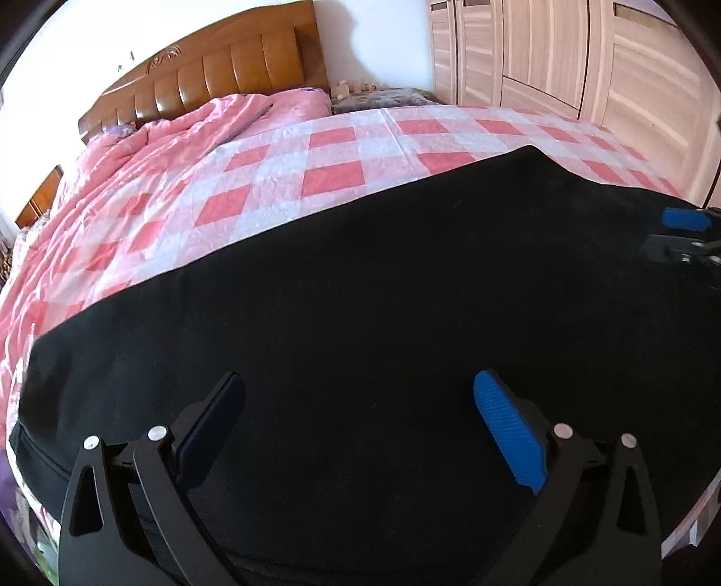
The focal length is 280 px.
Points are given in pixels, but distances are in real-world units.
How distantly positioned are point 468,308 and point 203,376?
0.471 ft

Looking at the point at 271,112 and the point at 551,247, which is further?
the point at 271,112

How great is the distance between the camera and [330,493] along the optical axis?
9.2cm

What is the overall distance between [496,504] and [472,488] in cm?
1.4

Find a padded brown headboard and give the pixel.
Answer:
[216, 76]

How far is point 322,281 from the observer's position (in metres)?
0.154

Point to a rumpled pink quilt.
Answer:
[189, 131]

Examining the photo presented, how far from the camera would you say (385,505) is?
0.086 metres

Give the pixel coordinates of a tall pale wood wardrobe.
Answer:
(563, 59)

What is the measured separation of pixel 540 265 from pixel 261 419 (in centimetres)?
17.2

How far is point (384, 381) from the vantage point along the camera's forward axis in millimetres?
118

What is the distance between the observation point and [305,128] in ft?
1.093

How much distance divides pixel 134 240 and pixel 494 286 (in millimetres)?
365

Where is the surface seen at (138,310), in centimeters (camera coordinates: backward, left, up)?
(-16.1, 16.7, -1.1)

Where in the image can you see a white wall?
(373, 40)

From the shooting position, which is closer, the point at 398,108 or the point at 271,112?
the point at 398,108

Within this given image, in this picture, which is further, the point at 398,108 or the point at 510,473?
the point at 398,108

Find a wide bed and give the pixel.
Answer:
(342, 149)

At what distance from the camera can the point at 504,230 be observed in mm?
157

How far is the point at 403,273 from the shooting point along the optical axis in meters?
0.150

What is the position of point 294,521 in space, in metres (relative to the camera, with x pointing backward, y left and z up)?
(-0.085, 0.027, -0.093)

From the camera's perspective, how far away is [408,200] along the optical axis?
177mm
